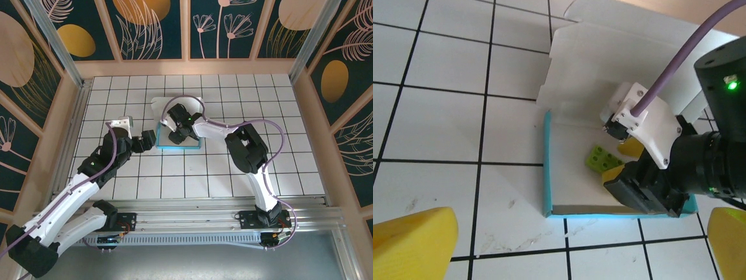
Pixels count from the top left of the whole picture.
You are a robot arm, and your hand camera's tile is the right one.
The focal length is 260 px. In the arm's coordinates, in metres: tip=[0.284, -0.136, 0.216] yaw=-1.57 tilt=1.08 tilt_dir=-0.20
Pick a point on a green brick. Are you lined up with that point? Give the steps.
Green brick: at (603, 158)
Spot straight below the gripper: (507, 266)
Error right in the picture ~ 0.105 m
Error up in the picture ~ 0.130 m
Picture right, in the arm's axes = (cos(yaw), sin(yaw)) = (cos(-1.57), sin(-1.57)) = (0.001, -1.000)
Picture up, in the arm's axes = (-sin(yaw), cos(yaw)) = (1.000, 0.001)
Move = error right * picture right + error up * picture up = 0.105 * (0.001, -1.000) + 0.130 * (1.000, 0.001) = (0.130, -0.105) m
New position = tip + move = (0.284, -0.136) + (0.130, -0.105) = (0.414, -0.241) m
Length of the move = sqrt(0.130**2 + (-0.105)**2) = 0.167 m
Lined up (within 0.02 m)? 0.167 >= 0.02, so no
